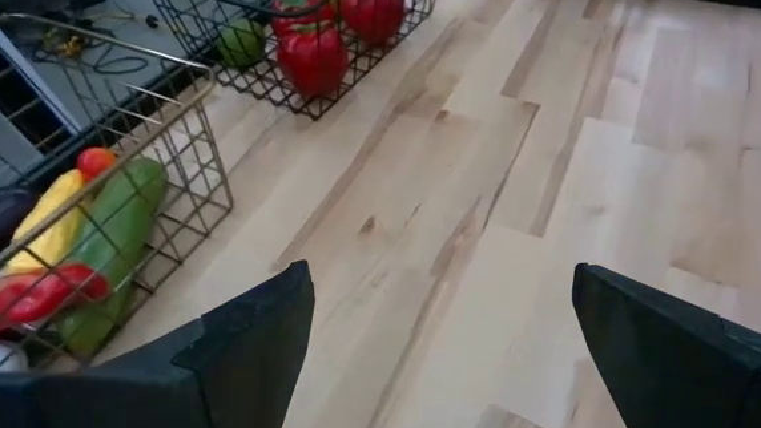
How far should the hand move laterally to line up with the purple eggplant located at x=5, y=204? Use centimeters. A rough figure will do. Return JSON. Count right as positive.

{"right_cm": -31}

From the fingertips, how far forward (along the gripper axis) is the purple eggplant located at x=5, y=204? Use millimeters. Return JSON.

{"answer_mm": 205}

